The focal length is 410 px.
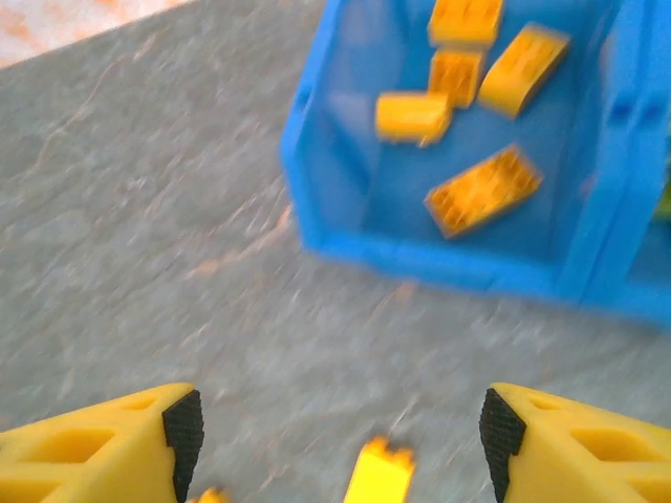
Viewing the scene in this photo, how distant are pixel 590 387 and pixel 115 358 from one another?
349mm

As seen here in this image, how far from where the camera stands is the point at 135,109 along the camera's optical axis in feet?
1.396

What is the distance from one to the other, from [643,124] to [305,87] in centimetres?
15.1

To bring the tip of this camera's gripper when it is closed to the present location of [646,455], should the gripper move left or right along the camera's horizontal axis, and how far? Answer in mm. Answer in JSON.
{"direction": "right", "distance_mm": 48}

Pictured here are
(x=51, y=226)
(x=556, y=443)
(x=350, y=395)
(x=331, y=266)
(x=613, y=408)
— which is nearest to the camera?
(x=556, y=443)

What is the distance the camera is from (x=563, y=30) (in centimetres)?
29.1

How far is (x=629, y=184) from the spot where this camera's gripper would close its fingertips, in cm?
13.6

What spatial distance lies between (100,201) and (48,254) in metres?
0.074

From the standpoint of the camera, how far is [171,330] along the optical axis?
0.332 meters

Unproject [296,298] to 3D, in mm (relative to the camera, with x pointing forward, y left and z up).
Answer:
(304, 32, -37)

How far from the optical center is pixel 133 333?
343 mm

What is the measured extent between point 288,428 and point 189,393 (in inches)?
8.39

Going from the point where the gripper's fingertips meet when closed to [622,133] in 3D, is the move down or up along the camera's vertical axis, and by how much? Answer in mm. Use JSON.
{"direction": "up", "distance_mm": 79}

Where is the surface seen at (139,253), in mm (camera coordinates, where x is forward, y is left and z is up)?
(366, 179, -5)

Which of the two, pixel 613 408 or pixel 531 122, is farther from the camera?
pixel 531 122

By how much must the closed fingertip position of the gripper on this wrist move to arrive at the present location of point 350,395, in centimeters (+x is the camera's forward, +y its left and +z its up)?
(17.8, -0.7, -6.3)

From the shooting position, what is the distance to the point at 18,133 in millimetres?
482

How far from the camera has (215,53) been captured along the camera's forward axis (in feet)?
1.344

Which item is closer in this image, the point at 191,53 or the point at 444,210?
the point at 444,210

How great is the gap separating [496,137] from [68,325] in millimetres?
395

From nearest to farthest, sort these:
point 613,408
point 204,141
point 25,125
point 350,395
point 613,408, point 350,395, point 204,141, point 25,125

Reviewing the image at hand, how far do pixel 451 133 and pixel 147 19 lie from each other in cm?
38.8

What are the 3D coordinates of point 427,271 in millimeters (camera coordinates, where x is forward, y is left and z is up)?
(229, -49, -13)

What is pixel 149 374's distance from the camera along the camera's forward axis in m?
0.326

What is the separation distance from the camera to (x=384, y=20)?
280mm

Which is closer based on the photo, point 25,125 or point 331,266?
point 331,266

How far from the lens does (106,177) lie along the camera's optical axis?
0.410 m
